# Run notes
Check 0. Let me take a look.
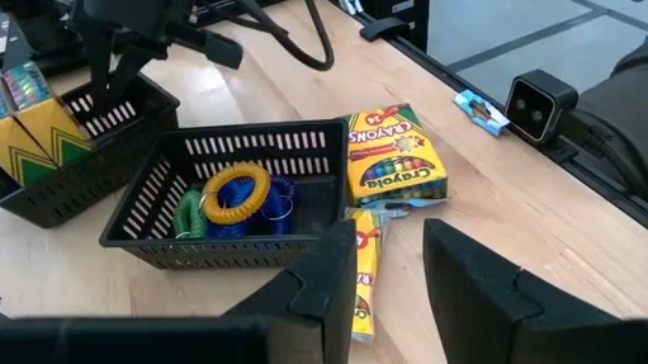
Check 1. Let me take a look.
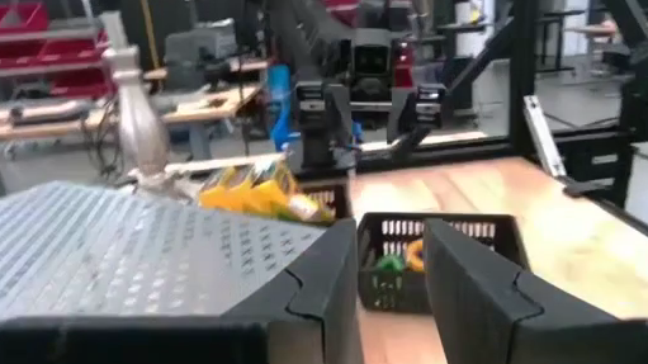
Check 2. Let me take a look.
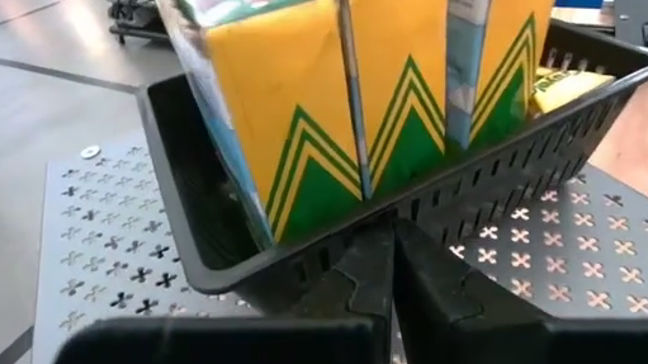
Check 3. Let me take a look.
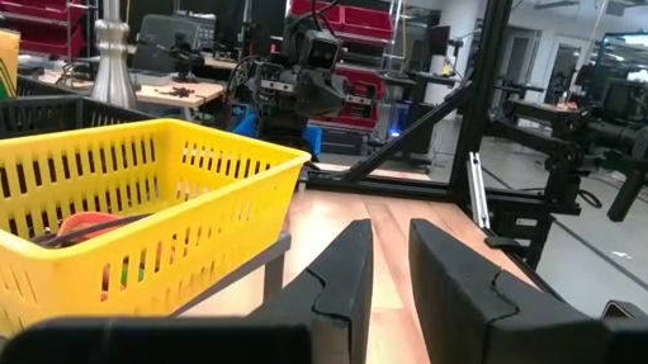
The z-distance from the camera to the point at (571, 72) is 4.695 m.
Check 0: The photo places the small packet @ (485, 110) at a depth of 0.374 m.
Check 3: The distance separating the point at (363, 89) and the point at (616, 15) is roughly 5.356 m.
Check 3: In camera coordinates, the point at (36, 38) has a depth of 3.716 m.
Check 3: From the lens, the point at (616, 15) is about 4.415 m away.
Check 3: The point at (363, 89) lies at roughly 0.621 m from the camera.
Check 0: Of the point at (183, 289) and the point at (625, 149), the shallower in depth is the point at (183, 289).
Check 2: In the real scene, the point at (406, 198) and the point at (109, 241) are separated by 0.135 m, point to point.
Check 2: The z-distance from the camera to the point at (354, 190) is 0.121 m.
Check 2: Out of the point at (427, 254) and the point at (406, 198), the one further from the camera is the point at (406, 198).
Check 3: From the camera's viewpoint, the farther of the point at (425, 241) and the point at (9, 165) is the point at (9, 165).
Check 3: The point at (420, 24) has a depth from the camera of 4.638 m.
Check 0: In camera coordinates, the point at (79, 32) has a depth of 0.310 m.
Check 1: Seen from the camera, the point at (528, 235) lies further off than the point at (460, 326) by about 0.389 m.
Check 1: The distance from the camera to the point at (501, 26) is 0.651 m.
